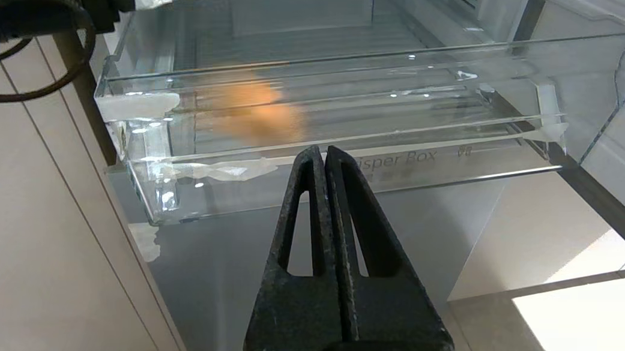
What's the range from the camera to the surface at (562, 19)? [centimetres]
approximately 40 centimeters
For the surface at (244, 14) and the surface at (132, 269), which is farther from the camera?
the surface at (132, 269)
From the camera's point of view, how much farther is the surface at (528, 299) than the surface at (613, 120)? [centimetres]
approximately 81 centimeters
